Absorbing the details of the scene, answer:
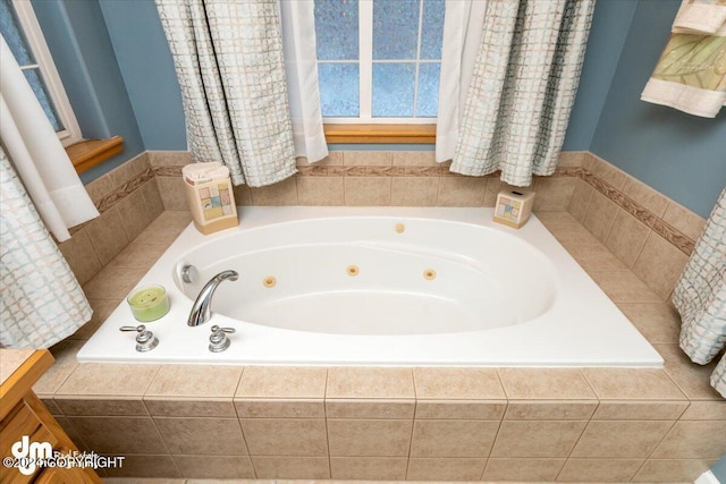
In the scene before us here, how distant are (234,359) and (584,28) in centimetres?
166

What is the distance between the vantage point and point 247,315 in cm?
171

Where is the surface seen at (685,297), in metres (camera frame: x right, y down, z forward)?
(0.97, 0.17, 1.06)

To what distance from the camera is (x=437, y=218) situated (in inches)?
69.8

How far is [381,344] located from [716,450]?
3.43ft

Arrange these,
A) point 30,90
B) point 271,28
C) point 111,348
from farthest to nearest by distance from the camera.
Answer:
point 271,28
point 111,348
point 30,90

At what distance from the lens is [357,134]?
1.66 metres

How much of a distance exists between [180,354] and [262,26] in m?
1.18

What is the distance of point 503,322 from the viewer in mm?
1586

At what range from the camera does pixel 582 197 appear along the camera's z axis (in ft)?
5.74

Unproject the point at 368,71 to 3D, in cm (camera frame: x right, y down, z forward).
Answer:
(2, -79, 165)

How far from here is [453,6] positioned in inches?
53.6

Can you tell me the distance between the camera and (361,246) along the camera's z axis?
1.81 metres

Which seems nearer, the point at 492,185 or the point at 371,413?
the point at 371,413

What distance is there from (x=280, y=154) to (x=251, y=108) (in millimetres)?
232

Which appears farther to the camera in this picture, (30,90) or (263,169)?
(263,169)

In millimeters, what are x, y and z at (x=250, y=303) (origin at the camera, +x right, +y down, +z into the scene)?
(-558, 303, 1743)

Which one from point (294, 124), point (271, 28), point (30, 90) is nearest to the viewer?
point (30, 90)

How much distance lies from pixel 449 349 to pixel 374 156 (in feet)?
3.35

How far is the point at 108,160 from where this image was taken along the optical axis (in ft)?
4.89

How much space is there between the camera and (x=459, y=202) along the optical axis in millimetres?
1852

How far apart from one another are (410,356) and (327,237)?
2.97ft
